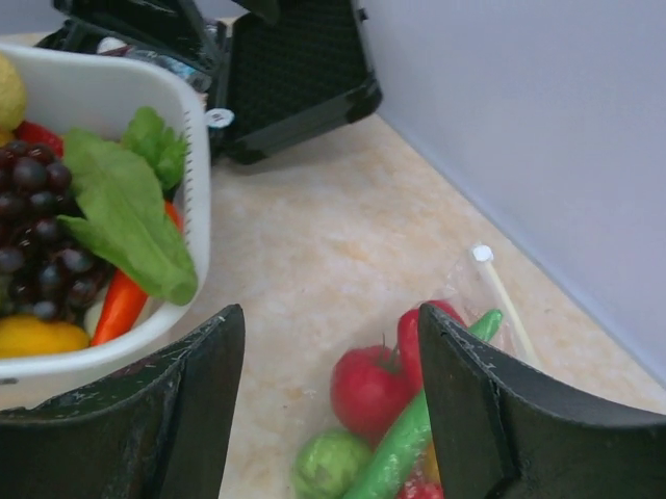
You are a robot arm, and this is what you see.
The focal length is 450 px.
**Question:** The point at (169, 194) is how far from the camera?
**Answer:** It's 44.2 cm away.

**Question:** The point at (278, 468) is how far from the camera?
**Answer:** It's 40.7 cm away.

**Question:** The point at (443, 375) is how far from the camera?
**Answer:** It's 11.6 cm away.

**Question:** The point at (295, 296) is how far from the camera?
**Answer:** It's 52.5 cm away.

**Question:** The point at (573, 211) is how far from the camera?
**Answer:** It's 63.5 cm away.

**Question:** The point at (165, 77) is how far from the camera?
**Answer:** It's 47.1 cm away.

